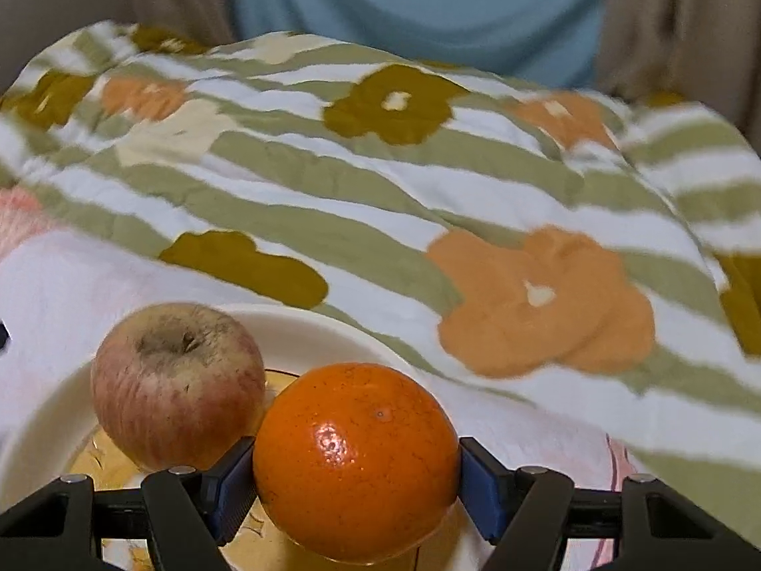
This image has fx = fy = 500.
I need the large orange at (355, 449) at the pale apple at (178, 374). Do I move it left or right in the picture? Left
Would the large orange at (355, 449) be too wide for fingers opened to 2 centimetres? Yes
